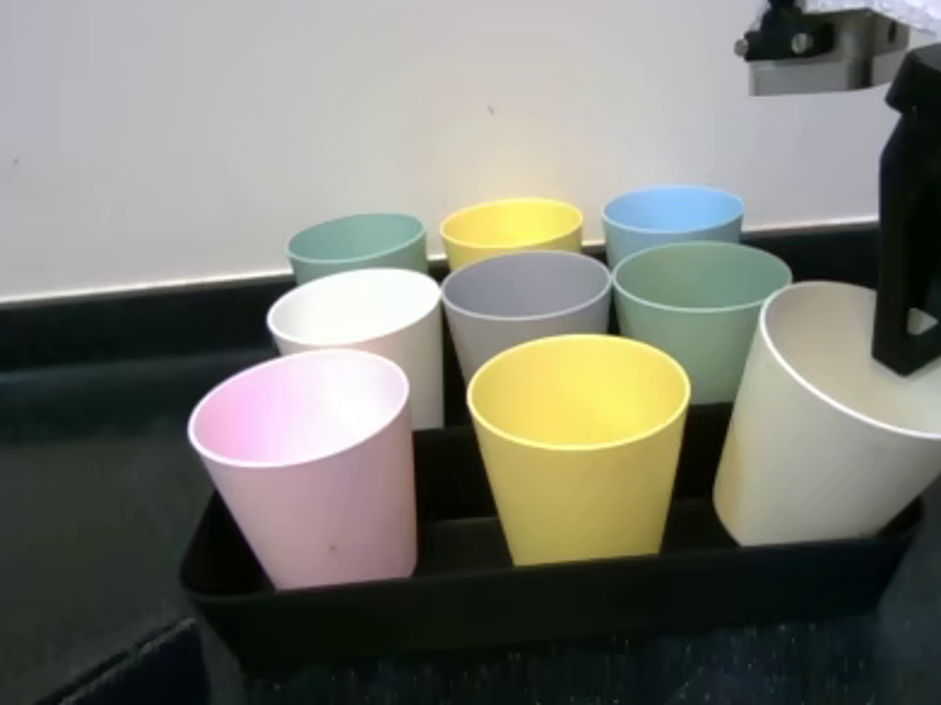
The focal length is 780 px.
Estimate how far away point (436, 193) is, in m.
0.549
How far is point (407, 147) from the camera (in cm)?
53.3
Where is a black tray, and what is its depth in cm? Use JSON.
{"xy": [472, 602], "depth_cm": 29.0}
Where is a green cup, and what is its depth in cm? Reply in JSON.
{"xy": [691, 287], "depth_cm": 41.0}
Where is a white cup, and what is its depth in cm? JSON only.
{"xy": [848, 431], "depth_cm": 25.4}
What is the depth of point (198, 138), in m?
0.520
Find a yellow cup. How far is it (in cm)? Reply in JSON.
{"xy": [581, 395], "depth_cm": 33.3}
